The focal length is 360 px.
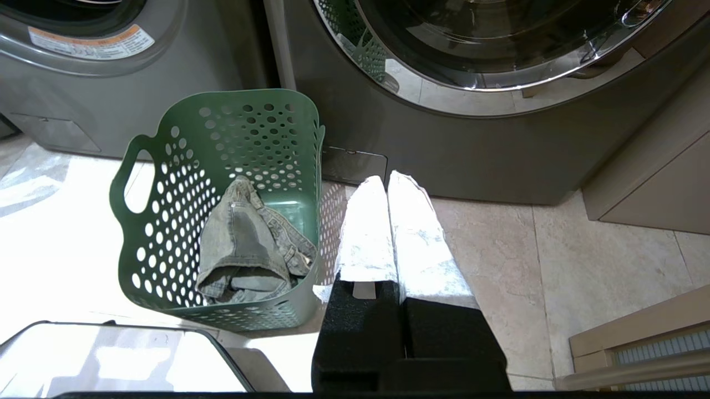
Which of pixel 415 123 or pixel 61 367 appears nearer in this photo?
pixel 61 367

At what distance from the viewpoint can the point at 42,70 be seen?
2.358ft

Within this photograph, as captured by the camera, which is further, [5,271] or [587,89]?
[5,271]

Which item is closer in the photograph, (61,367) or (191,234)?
(61,367)

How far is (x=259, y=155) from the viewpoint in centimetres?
77.0

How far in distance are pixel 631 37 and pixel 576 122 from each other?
0.166 m

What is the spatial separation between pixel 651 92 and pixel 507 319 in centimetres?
47.5

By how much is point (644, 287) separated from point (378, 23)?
2.573ft

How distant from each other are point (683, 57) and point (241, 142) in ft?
2.416

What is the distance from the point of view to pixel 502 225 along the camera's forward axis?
0.835 meters

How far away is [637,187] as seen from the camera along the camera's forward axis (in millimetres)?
704

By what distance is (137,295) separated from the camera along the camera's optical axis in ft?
1.512

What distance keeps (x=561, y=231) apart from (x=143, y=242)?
2.769 ft

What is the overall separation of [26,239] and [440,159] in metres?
0.946

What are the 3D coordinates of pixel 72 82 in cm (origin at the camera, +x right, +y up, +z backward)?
(-59.6, 23.9, -73.5)

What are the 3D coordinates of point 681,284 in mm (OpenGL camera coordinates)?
(705, -191, -771)

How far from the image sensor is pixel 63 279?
75.5 centimetres

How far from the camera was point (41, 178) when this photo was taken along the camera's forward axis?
2.902 feet

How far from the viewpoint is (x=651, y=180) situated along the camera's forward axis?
2.228 feet

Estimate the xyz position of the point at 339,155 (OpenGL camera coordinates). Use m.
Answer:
(-0.043, 0.094, -0.801)

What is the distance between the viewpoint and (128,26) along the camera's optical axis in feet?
2.118
